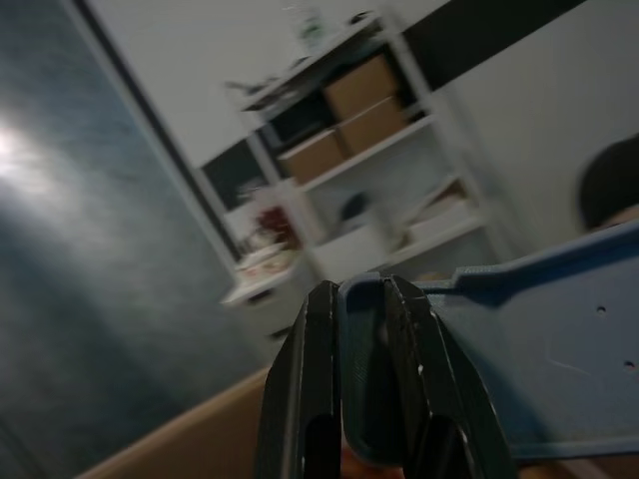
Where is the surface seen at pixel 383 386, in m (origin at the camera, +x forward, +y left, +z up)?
(0.093, -0.014, -0.034)

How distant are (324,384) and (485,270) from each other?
7.1 centimetres

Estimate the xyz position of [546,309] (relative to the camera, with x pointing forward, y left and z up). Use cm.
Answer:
(10.9, -6.0, -2.0)

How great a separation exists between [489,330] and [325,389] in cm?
6.5

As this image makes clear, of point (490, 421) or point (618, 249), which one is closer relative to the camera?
point (490, 421)

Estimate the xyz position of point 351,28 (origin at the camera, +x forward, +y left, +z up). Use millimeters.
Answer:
(1062, -76, 551)

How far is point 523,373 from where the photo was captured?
10.2 cm

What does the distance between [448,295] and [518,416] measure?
1.41 inches

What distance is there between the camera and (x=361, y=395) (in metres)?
0.091

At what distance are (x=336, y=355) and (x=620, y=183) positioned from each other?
0.986 m

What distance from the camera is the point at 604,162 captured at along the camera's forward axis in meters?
0.853

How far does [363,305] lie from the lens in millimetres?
105

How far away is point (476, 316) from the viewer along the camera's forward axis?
0.115 m

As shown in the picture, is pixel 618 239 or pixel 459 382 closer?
pixel 459 382

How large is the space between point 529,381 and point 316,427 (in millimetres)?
65

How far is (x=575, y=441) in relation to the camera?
3.51 inches

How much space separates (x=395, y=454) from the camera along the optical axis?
8.6 centimetres

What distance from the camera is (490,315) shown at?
0.376ft

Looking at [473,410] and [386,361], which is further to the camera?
[386,361]

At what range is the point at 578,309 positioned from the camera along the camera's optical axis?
105mm

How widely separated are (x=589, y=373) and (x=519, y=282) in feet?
0.093
